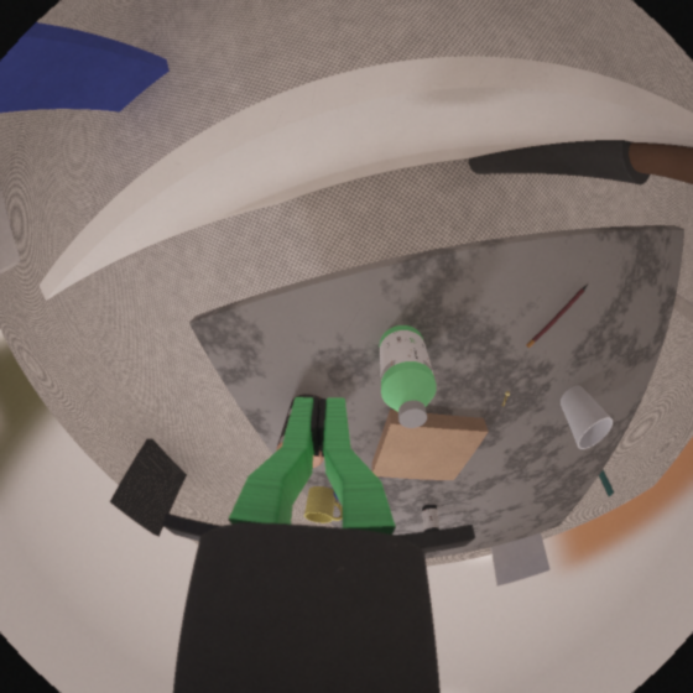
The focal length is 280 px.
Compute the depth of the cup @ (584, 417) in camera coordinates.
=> 0.360 m
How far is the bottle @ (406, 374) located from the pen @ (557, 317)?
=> 0.278 m
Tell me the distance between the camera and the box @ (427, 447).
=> 0.476 m
